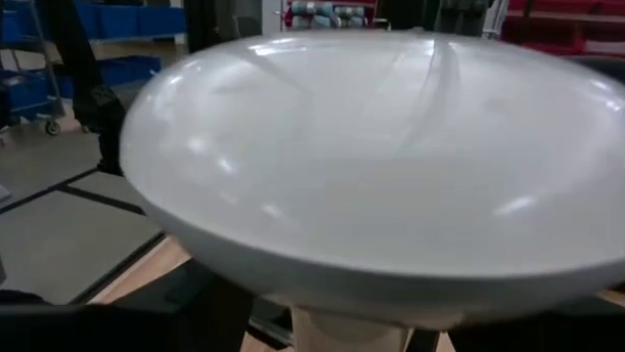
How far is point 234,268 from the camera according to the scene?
5.2 cm

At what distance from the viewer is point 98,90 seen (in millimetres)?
540

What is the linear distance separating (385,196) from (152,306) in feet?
0.141

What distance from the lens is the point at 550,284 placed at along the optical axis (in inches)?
1.60

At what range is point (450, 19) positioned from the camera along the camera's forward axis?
306 millimetres

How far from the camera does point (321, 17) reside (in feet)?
6.401

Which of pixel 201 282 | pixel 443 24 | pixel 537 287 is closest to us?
pixel 537 287

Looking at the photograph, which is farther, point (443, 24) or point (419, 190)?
point (443, 24)

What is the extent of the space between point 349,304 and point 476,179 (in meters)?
0.027

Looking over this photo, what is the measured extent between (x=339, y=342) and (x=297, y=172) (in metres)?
0.057

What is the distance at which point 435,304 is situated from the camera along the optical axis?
0.047 m

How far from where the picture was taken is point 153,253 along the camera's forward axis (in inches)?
18.02

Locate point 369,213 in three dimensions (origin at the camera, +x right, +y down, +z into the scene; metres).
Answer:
(0.009, 0.006, 0.050)

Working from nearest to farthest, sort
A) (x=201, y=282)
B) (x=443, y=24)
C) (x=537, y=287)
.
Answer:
(x=537, y=287)
(x=201, y=282)
(x=443, y=24)

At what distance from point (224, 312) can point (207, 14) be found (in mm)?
490

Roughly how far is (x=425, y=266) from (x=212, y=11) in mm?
514

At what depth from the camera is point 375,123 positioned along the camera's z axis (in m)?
0.059

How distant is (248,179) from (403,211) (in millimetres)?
25

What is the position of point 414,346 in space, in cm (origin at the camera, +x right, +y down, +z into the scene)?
(6.1, 10.1, 19.4)

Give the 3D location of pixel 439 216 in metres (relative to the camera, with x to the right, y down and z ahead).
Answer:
(0.019, 0.006, 0.049)

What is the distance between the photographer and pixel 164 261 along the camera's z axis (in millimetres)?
446
